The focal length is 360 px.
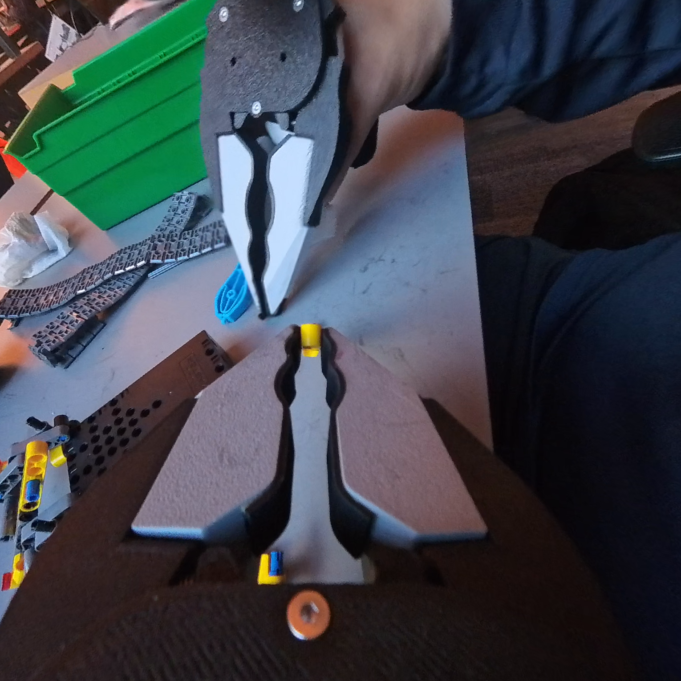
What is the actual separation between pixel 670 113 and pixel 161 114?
415 mm

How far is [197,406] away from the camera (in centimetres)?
8.9

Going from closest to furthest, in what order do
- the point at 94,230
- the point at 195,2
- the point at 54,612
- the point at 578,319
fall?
1. the point at 54,612
2. the point at 578,319
3. the point at 94,230
4. the point at 195,2

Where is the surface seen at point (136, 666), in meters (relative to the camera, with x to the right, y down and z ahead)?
(-0.026, 0.041, 0.040)

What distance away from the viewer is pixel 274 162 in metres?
0.194

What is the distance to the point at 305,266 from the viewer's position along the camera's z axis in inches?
10.32

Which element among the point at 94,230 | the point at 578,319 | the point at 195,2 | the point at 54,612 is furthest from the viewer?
the point at 195,2

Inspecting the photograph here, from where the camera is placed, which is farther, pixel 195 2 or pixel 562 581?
pixel 195 2

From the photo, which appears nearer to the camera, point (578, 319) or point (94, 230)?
point (578, 319)

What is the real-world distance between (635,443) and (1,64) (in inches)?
104.37

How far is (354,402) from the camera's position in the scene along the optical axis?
3.70 inches

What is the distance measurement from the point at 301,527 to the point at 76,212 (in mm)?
517

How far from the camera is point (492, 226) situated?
1167 mm

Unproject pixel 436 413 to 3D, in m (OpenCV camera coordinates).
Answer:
(0.023, 0.019, 0.092)

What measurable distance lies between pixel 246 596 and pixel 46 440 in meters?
0.208

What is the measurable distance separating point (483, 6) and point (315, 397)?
0.787 ft

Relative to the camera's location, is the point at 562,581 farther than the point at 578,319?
No

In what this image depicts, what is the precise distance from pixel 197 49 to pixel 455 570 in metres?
0.406

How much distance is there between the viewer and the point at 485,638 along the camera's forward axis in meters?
0.047

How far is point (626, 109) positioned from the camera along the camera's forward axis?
1.312 meters

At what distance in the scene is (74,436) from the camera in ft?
0.635

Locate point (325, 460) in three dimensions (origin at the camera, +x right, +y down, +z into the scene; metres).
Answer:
(-0.009, 0.060, 0.173)

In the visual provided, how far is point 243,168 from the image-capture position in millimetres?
203
